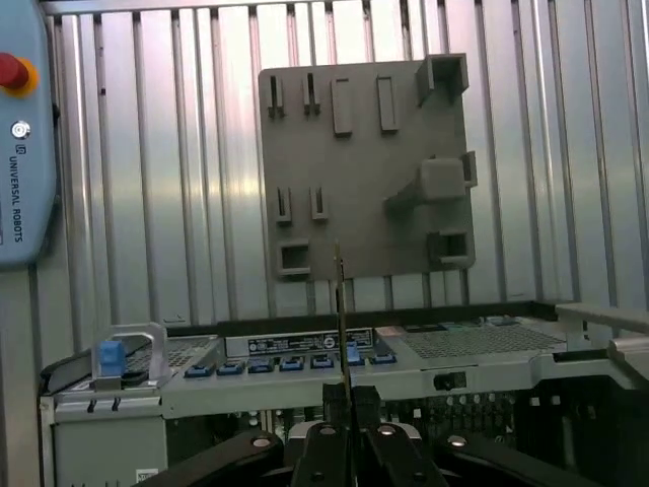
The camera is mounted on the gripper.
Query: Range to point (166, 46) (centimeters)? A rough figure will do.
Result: 41 cm
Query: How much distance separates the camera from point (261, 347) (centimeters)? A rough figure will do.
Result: 39 cm
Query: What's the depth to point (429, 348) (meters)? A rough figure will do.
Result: 0.29 m
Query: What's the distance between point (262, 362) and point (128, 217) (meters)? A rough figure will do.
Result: 0.23 m
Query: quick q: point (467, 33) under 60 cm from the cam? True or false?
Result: True
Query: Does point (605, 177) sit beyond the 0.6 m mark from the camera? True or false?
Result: False
